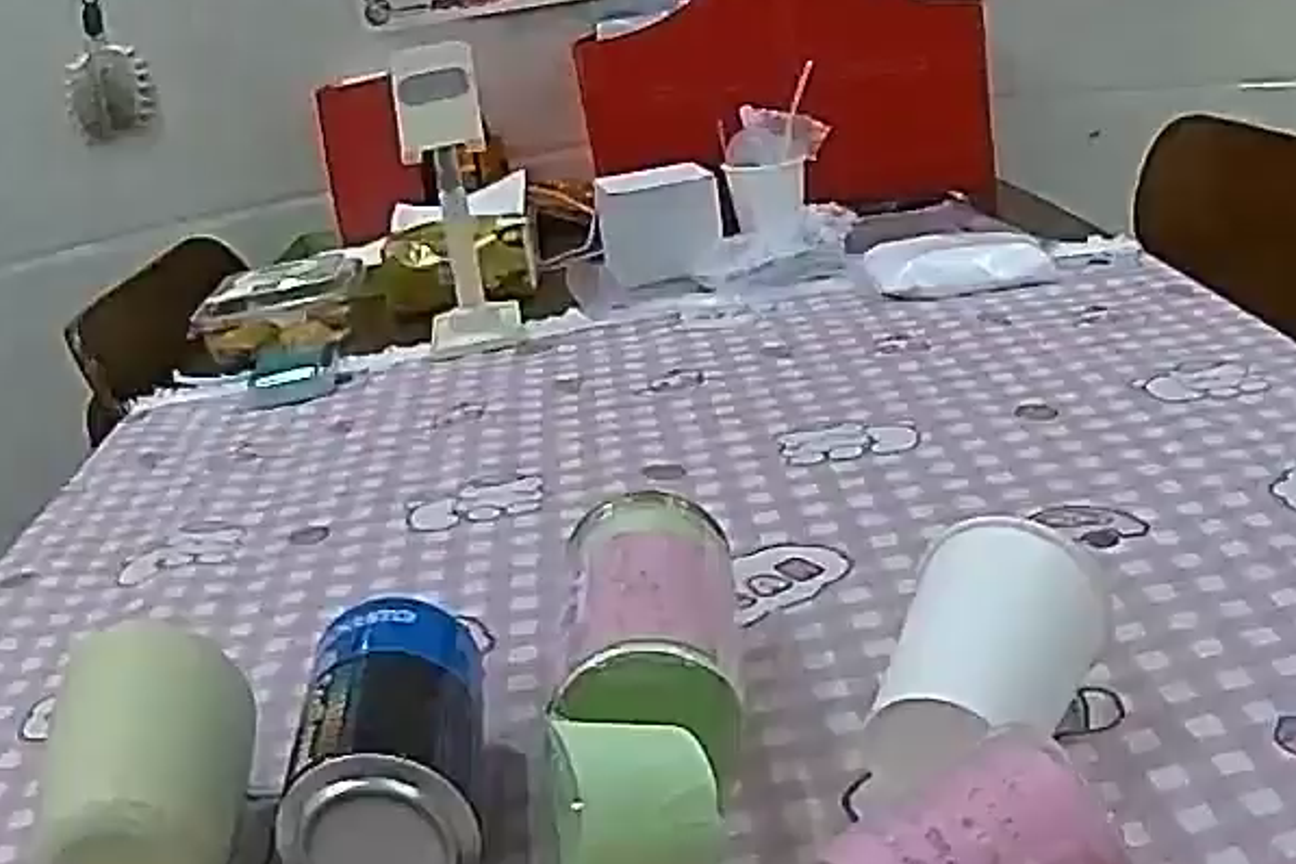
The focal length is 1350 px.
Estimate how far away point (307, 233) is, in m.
1.451
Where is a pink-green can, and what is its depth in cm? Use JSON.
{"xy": [652, 617], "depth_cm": 43.5}
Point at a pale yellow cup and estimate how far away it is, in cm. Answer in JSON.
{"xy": [146, 784], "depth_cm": 37.8}
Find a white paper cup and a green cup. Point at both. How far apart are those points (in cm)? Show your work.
White paper cup: at (982, 654), depth: about 41.6 cm
Green cup: at (630, 823), depth: about 37.6 cm
Difference across the image: about 11.5 cm
Depth difference = 41.6 - 37.6 = 4.0 cm
Distance = sqrt(difference across the image^2 + depth difference^2) = sqrt(11.5^2 + 4.0^2) = 12.2 cm
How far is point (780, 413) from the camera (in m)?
0.789
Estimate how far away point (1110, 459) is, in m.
0.683
